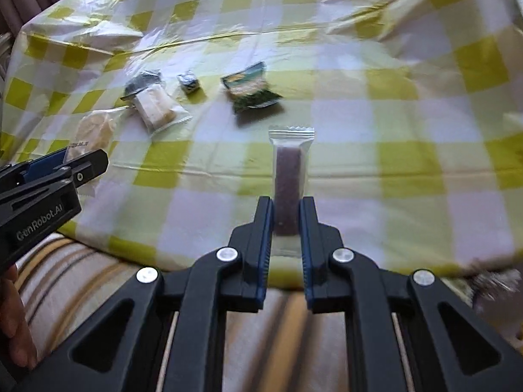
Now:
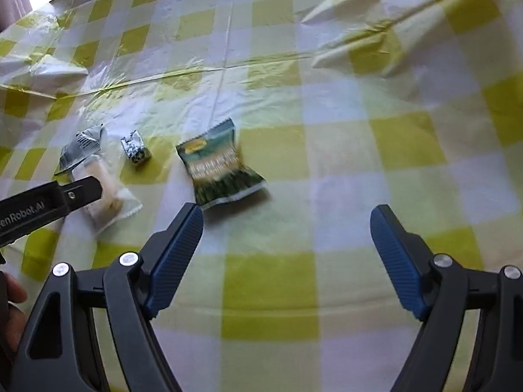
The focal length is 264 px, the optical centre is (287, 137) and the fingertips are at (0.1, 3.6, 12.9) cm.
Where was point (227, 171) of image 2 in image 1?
[258, 90]
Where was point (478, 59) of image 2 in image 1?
[452, 27]
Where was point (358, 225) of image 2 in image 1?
[347, 130]
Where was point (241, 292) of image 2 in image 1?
[256, 164]
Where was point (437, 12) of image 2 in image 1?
out of view
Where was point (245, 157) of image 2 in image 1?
[271, 85]
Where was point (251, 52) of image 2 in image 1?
[281, 22]
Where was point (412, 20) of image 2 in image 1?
[403, 0]
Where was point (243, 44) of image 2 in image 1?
[275, 16]
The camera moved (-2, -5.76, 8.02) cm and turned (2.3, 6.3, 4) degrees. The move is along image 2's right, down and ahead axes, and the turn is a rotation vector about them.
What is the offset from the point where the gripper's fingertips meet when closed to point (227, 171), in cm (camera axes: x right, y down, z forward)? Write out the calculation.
In image 1: (258, 90)
Lens distortion: small
With the camera's turn undone = (258, 90) rotated by (-2.3, -6.3, -4) degrees = (226, 103)
Disparity in y = 103 − 171 = -68 px
Pixels from centre = 103 − 137 = -34 px
Depth = (focal length × move down − pixels from centre × move ahead) ÷ disparity = (264 × (-5.76) − (-34) × 8.02) ÷ (-68) = (-1520.64 − (-272.68)) ÷ (-68) = -1247.96 ÷ (-68) = 18.4 cm
Right of the camera = (x − centre x) × depth ÷ focal length = (227 − 287) × 18.4 ÷ 264 = -4.2 cm
Down from the camera = (y − centre y) × depth ÷ focal length = (171 − 137) × 18.4 ÷ 264 = 2.4 cm
Offset = (right, down, depth) − fingertips = (-4.2, 2.4, 18.4) − (0.1, 3.6, 12.9) = (-4.3, -1.2, 5.5) cm
Would the fingertips close on that exact spot? no
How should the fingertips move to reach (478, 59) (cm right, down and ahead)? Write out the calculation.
In image 1: (452, 27)
Lens distortion: too large to triangulate
Depth by eye ≈ 18.6 cm
Right of the camera ≈ 17.4 cm
Down from the camera ≈ -7.1 cm
Offset = (right, down, depth) − fingertips = (17.4, -7.1, 18.6) − (0.1, 3.6, 12.9) = (17.3, -10.7, 5.7) cm
Would the fingertips close on that exact spot? no
